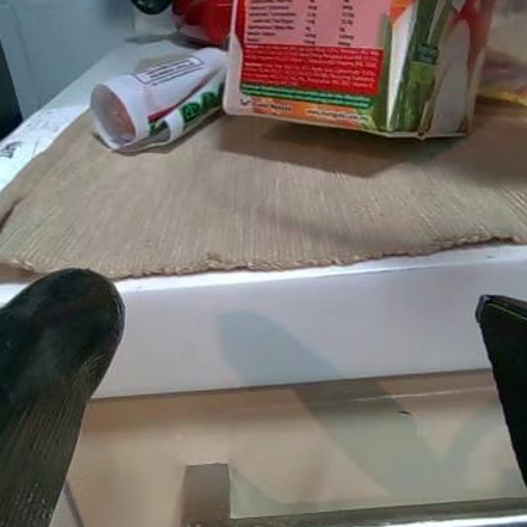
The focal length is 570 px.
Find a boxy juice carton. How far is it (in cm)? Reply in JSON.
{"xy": [363, 10], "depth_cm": 16.2}
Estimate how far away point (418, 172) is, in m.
0.184
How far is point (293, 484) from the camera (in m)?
0.194
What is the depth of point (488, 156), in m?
0.191
